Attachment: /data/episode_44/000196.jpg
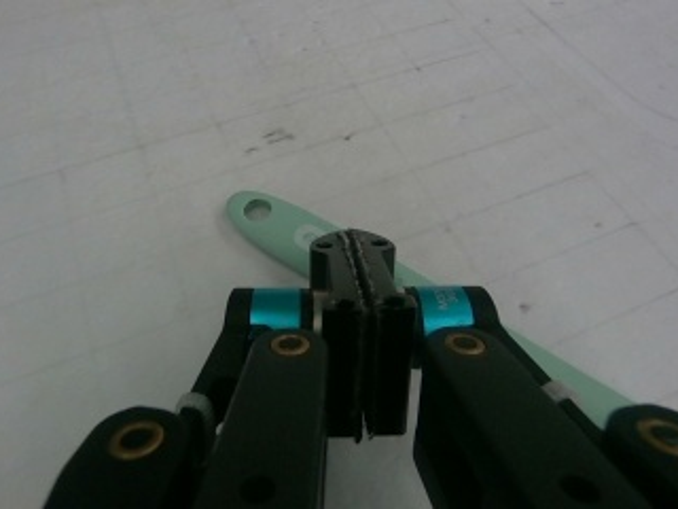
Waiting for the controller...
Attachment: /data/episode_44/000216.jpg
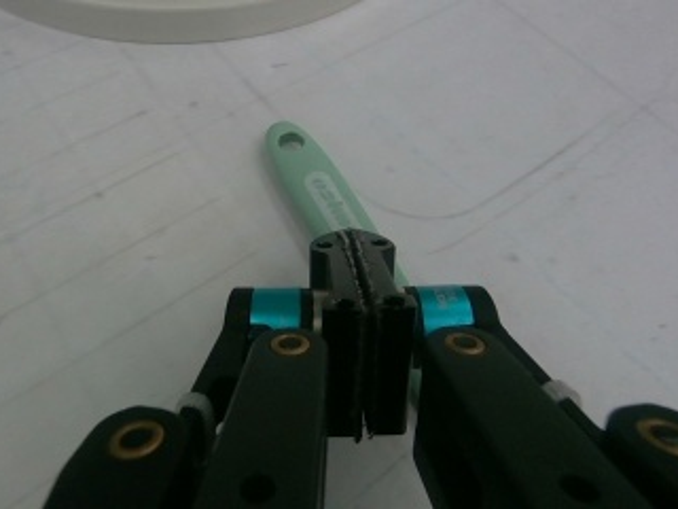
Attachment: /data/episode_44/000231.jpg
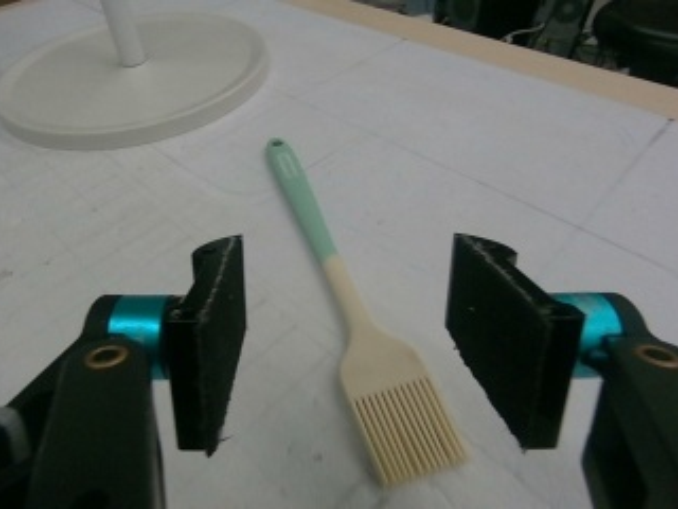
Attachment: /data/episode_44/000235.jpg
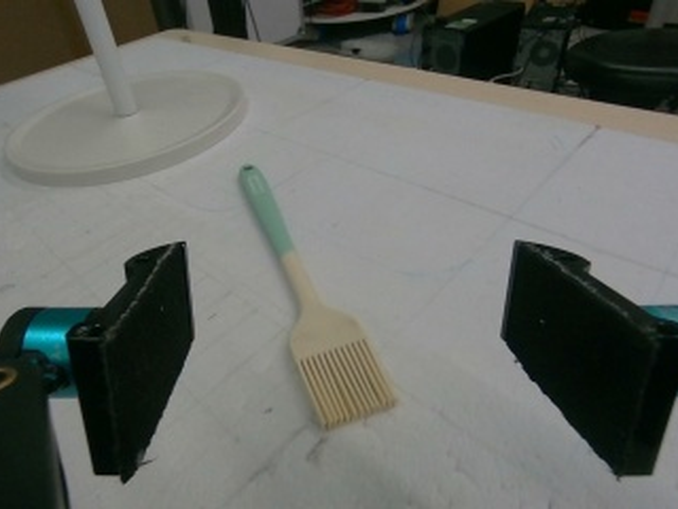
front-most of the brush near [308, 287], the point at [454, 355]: The point at [454, 355]
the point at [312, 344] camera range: 0.19 m
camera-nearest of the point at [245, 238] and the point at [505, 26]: The point at [245, 238]
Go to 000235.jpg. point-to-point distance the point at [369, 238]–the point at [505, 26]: 1.70 m
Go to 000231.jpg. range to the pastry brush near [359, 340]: 0.18 m
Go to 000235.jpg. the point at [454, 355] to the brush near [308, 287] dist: 0.07 m
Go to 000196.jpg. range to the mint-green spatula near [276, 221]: 0.12 m
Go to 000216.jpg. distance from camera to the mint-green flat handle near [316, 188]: 0.12 m
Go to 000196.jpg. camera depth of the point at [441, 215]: 0.13 m
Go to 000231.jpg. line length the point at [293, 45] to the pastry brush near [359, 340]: 0.30 m
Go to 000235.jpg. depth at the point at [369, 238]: 0.25 m
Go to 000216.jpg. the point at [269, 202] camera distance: 0.12 m
